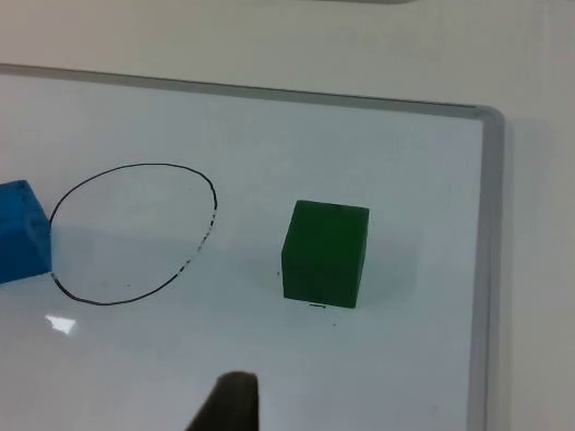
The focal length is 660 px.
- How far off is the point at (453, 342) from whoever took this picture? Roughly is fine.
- 42 cm
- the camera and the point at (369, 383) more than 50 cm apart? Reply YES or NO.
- NO
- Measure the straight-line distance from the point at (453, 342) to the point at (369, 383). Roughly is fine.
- 6 cm
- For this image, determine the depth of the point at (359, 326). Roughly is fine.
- 43 cm
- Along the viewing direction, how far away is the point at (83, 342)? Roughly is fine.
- 43 cm
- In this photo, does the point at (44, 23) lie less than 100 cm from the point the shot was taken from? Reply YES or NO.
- YES
